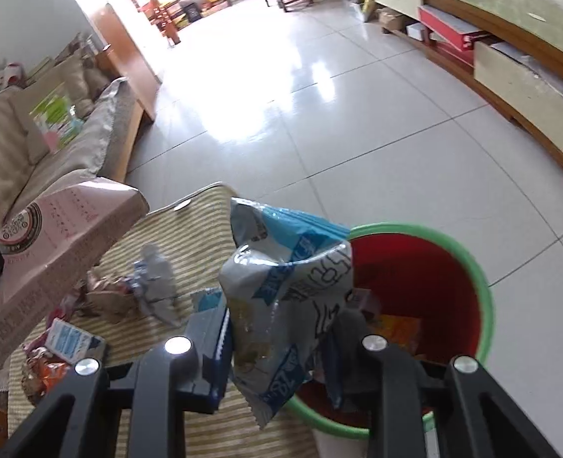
> Please report the distance between the lens and the spot at [519, 128].
I'd estimate 0.829 meters.
> Tell me if the spot at [389, 352] is farther away than the spot at [344, 442]. True or false?
False
> Give me the depth of the spot at [465, 106].
The spot at [465, 106] sits about 0.976 meters away.
> What is the depth value of the spot at [412, 123]?
About 1.020 meters.
> What's the z-distance of the spot at [44, 57] from the camera?
About 1.294 meters from the camera.
> The spot at [358, 94] — depth?
The depth is 1.222 meters.
> I want to know how far the spot at [412, 123] is from the spot at [519, 128].
It's about 0.427 meters.
